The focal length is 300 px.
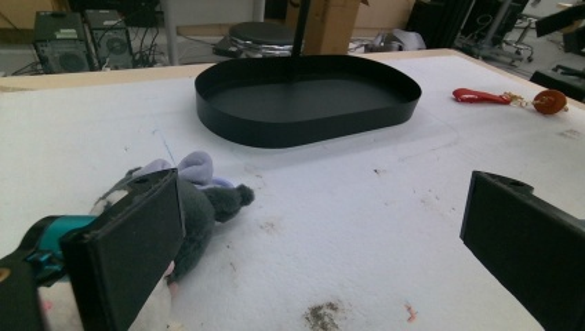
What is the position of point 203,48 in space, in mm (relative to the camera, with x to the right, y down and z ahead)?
(-599, -784, 2005)

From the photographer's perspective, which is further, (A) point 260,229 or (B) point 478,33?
(B) point 478,33

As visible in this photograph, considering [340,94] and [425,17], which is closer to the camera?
[340,94]

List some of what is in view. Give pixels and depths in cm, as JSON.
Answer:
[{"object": "plush", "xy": [199, 192], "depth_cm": 18.1}, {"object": "keychain", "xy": [480, 97], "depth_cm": 46.6}]

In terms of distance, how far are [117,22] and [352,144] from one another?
1.547 meters

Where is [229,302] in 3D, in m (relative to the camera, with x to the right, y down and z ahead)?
(-0.037, 0.080, 0.174)

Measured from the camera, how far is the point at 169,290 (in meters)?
0.167

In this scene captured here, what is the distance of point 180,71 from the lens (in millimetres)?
445

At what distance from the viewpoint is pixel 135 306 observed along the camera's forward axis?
0.069 meters

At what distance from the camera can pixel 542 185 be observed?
31.7 cm

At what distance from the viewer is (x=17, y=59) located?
1.669 m

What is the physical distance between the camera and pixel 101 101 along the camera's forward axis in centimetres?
32.1

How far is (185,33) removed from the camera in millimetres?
2045

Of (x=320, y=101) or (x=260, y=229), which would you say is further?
(x=320, y=101)

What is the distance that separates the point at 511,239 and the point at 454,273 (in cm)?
16.4

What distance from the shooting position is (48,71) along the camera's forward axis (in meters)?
1.161

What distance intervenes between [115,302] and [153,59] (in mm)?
2046

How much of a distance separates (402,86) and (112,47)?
4.747ft
